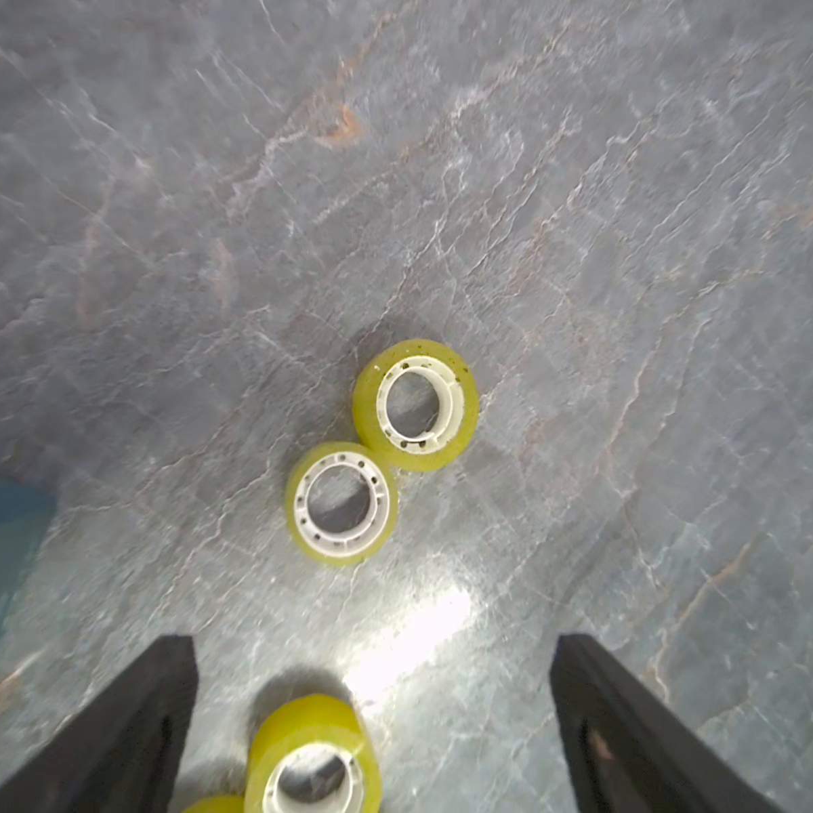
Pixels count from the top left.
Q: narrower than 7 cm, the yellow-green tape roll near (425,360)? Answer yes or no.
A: yes
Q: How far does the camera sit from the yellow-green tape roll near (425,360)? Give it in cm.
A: 17.8 cm
